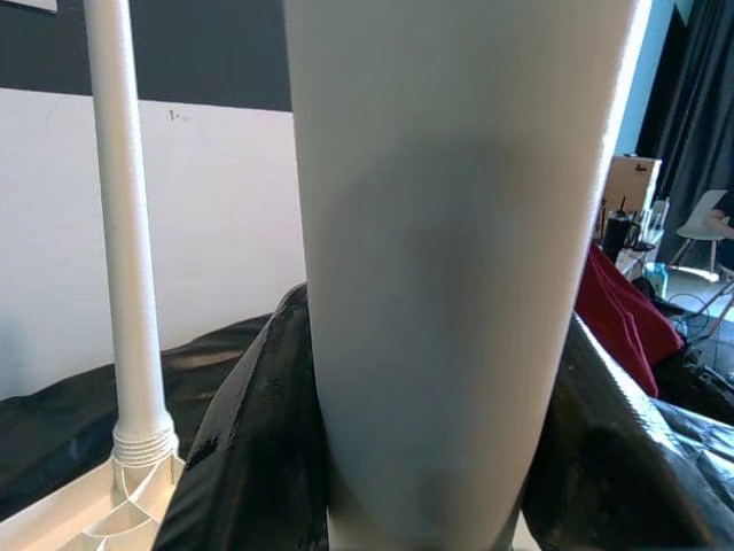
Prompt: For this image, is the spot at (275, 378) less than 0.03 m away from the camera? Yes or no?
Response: no

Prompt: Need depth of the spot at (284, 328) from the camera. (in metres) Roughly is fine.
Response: 0.07 m

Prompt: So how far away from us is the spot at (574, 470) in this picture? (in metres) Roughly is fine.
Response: 0.06 m

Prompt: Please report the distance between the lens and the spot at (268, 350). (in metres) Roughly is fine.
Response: 0.07 m

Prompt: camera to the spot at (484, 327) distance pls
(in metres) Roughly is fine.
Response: 0.05 m

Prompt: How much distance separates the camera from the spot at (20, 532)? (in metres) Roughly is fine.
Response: 0.37 m

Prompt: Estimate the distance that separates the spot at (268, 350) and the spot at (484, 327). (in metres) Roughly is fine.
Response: 0.03 m

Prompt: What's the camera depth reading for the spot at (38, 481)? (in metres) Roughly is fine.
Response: 0.46 m

